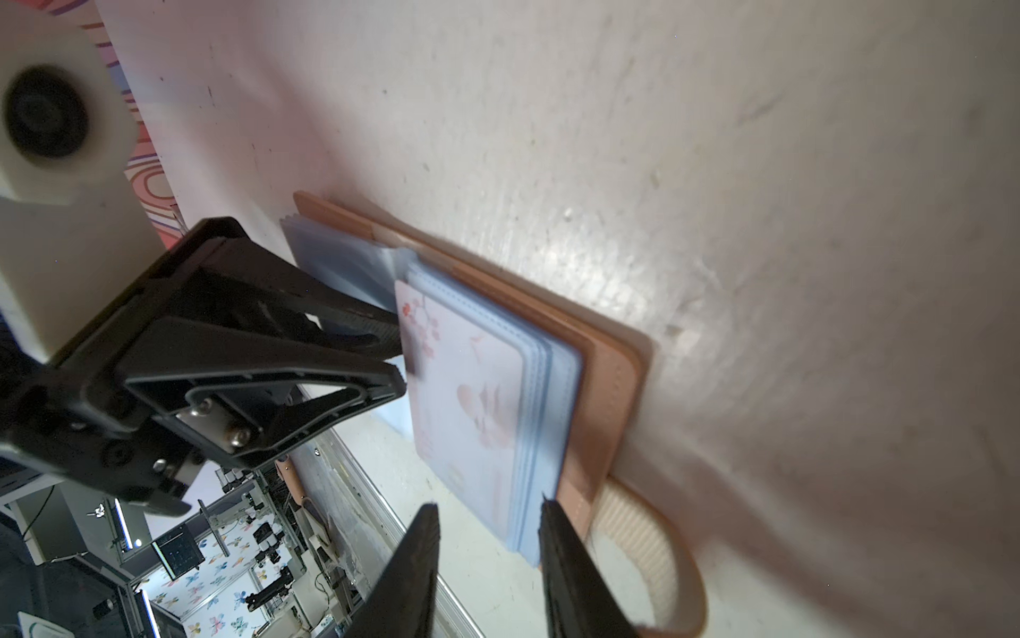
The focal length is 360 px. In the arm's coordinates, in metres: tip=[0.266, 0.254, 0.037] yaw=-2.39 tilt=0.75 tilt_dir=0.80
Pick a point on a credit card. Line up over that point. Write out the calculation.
Credit card: pixel (469, 387)
Going straight down, the gripper lands at: (550, 463)
Error right in the image: about -0.034 m
Error up in the image: about 0.011 m
Image right, in the arm's axes = (cos(yaw), sin(yaw)) = (cos(-2.39), sin(-2.39)) = (-0.731, -0.683)
Image up, in the arm's axes = (-sin(yaw), cos(yaw)) = (0.683, -0.731)
Move = error right * image right + error up * image up = -0.034 * (-0.731, -0.683) + 0.011 * (0.683, -0.731) = (0.032, 0.015) m
Target = tip + move = (0.266, 0.254) + (0.032, 0.015) = (0.298, 0.269) m
Length of the move = sqrt(0.032^2 + 0.015^2) = 0.035 m
Lined up before the move (within 0.02 m)? 0.035 >= 0.02, so no
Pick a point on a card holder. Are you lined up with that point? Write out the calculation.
Card holder: pixel (606, 376)
Going straight down, the gripper lands at: (550, 463)
Error right in the image: about 0.012 m
Error up in the image: about 0.036 m
Image right, in the arm's axes = (cos(yaw), sin(yaw)) = (cos(-2.39), sin(-2.39)) = (-0.731, -0.683)
Image up, in the arm's axes = (-sin(yaw), cos(yaw)) = (0.683, -0.731)
Move = error right * image right + error up * image up = 0.012 * (-0.731, -0.683) + 0.036 * (0.683, -0.731) = (0.016, -0.035) m
Target = tip + move = (0.266, 0.254) + (0.016, -0.035) = (0.282, 0.219) m
Length of the move = sqrt(0.016^2 + (-0.035)^2) = 0.038 m
Lined up (within 0.02 m)? 0.038 >= 0.02, so no
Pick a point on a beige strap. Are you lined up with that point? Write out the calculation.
Beige strap: pixel (652, 552)
Going straight down, the gripper lands at: (550, 463)
Error right in the image: about 0.033 m
Error up in the image: about -0.010 m
Image right, in the arm's axes = (cos(yaw), sin(yaw)) = (cos(-2.39), sin(-2.39)) = (-0.731, -0.683)
Image up, in the arm's axes = (-sin(yaw), cos(yaw)) = (0.683, -0.731)
Move = error right * image right + error up * image up = 0.033 * (-0.731, -0.683) + (-0.010) * (0.683, -0.731) = (-0.031, -0.015) m
Target = tip + move = (0.266, 0.254) + (-0.031, -0.015) = (0.235, 0.239) m
Length of the move = sqrt((-0.031)^2 + (-0.015)^2) = 0.034 m
Lined up (within 0.02 m)? 0.034 >= 0.02, so no
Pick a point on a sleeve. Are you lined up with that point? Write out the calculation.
Sleeve: pixel (552, 387)
Going straight down, the gripper lands at: (550, 463)
Error right in the image: about -0.002 m
Error up in the image: about 0.028 m
Image right, in the arm's axes = (cos(yaw), sin(yaw)) = (cos(-2.39), sin(-2.39)) = (-0.731, -0.683)
Image up, in the arm's axes = (-sin(yaw), cos(yaw)) = (0.683, -0.731)
Move = error right * image right + error up * image up = -0.002 * (-0.731, -0.683) + 0.028 * (0.683, -0.731) = (0.021, -0.019) m
Target = tip + move = (0.266, 0.254) + (0.021, -0.019) = (0.287, 0.235) m
Length of the move = sqrt(0.021^2 + (-0.019)^2) = 0.028 m
Lined up (within 0.02 m)? 0.028 >= 0.02, so no
